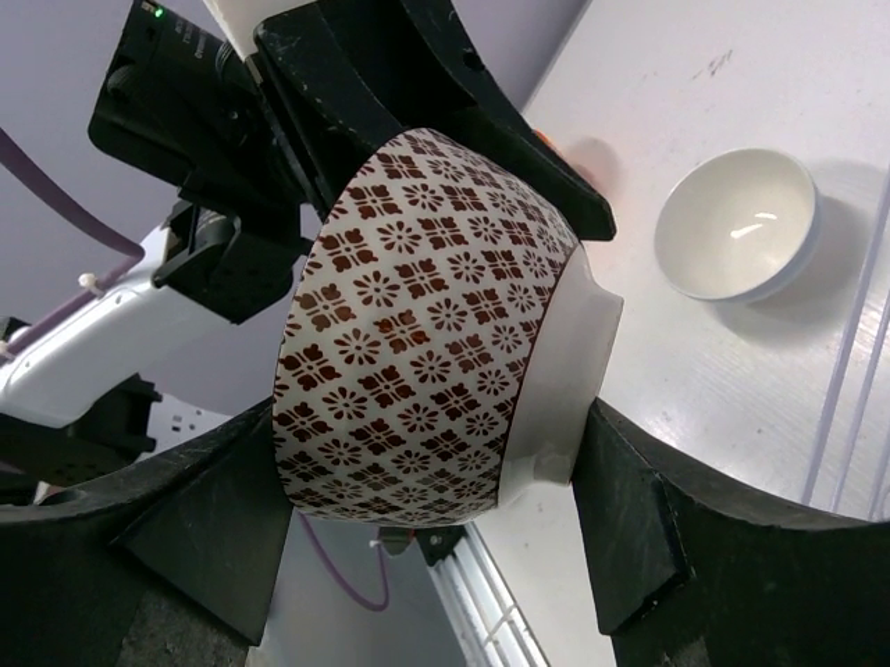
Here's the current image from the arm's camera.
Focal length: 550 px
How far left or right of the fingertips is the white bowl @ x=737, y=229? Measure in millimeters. About 227 millimeters right, I think.
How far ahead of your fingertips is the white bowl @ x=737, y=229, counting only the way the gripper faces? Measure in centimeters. I'd say 25.9 centimeters.
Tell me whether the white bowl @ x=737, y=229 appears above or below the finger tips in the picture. In the picture, the white bowl @ x=737, y=229 is above the finger tips.
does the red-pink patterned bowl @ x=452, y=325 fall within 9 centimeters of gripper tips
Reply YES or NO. YES
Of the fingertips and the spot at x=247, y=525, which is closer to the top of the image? The fingertips are nearer the top of the image than the spot at x=247, y=525.
